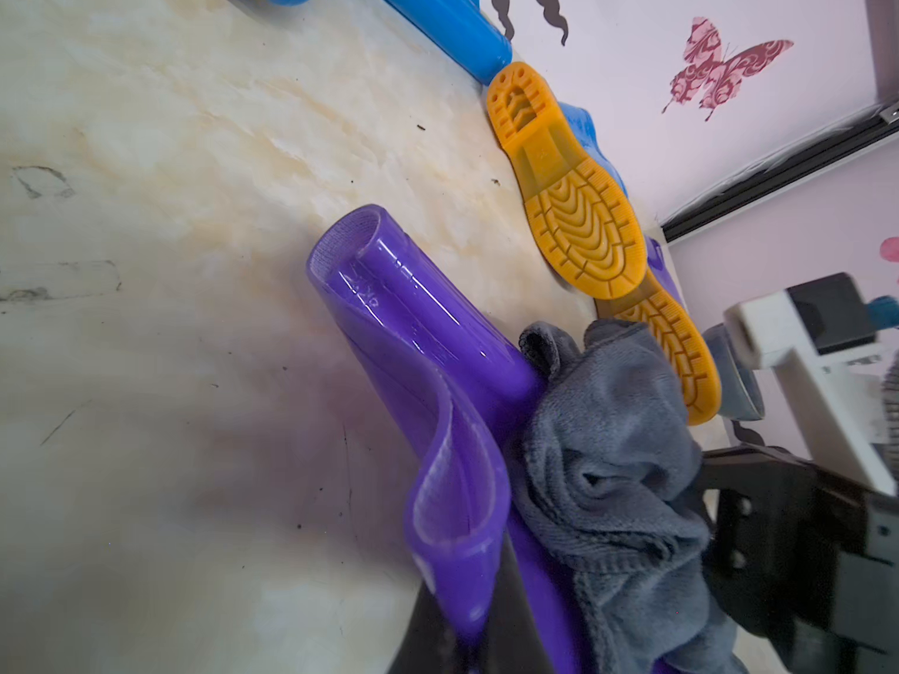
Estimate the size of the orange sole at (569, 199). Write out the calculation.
Physical size ≈ 24.0 cm
Edges: (498, 74), (624, 295)
Size in the image = √((624 − 498)² + (295 − 74)²) = 254 px
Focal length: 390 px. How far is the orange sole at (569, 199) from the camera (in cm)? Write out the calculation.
Depth = focal length × physical size ÷ size in the image = 390 × 24.0 ÷ 254 = 36.9 cm
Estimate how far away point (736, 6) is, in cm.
57.8
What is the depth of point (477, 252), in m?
0.31
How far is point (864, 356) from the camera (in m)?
0.17
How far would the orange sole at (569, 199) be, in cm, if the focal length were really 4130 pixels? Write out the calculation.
Depth = focal length × physical size ÷ size in the image = 4130 × 24.0 ÷ 254 = 390.2 cm
